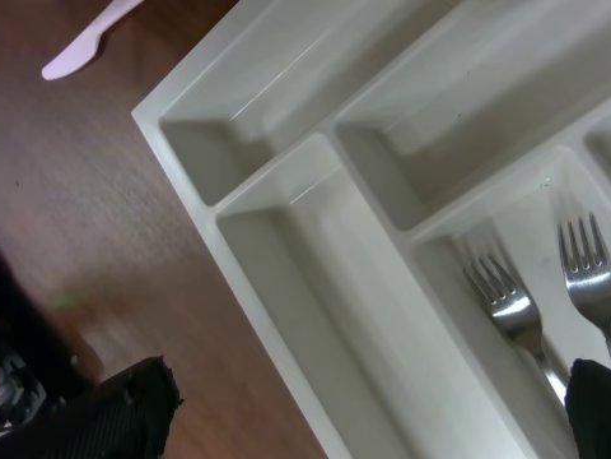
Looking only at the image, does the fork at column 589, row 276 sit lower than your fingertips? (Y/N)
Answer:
N.
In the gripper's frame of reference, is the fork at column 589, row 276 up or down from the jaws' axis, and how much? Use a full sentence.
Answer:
For the arm to point straight at the fork at column 589, row 276, its up/down shift in the gripper's own frame is 54mm down.
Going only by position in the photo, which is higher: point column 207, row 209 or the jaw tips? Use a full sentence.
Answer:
Point column 207, row 209 is higher in the photo.
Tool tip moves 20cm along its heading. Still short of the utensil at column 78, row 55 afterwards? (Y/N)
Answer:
Y
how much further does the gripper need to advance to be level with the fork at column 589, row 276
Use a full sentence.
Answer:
Along the tool axis, the fork at column 589, row 276 sits beyond the tool tip by 136mm.
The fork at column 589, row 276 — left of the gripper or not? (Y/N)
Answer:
N
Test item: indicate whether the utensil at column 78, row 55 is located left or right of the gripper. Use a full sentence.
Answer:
Relative to my fingers, the utensil at column 78, row 55 is on my left.
